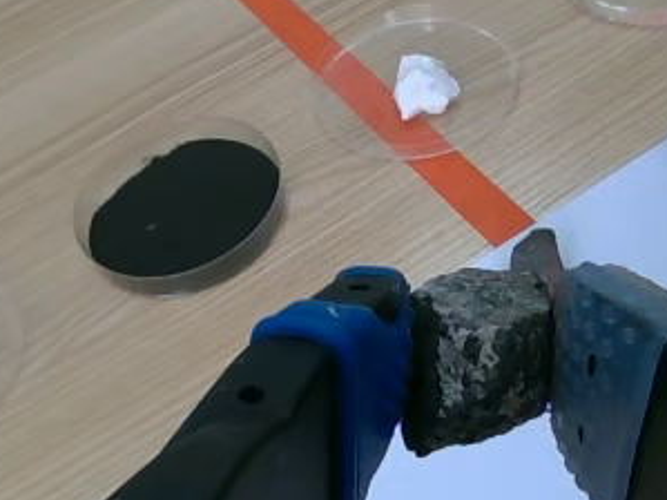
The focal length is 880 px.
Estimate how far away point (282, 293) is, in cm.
33.9
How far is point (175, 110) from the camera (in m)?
0.412
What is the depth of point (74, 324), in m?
0.345
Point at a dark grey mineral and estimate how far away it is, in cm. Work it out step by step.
Location: (474, 367)
Opposite edges: (477, 268), (477, 443)
Apparent size = 443 - 268 = 175 px
Physical size: about 2.9 cm
Depth = focal length * physical size / apparent size = 880 * 2.9 / 175 = 14.6 cm
